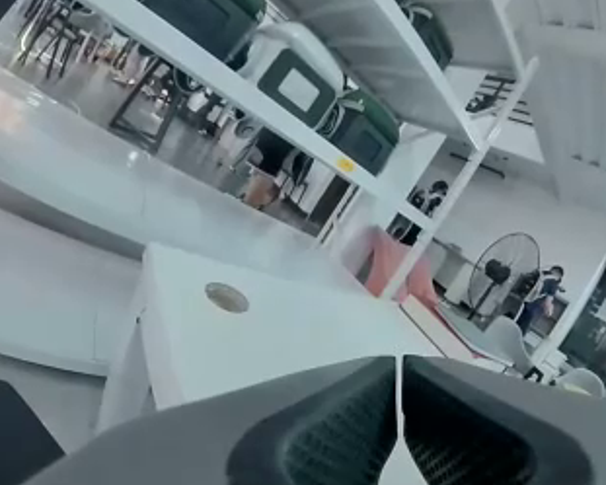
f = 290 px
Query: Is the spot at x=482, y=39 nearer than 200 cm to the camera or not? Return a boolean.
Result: true
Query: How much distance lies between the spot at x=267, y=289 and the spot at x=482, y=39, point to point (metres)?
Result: 1.447 m
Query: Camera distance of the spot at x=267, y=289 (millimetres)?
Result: 484 mm
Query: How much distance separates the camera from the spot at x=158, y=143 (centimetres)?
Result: 304.5 cm
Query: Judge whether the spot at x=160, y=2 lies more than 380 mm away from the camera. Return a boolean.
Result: true
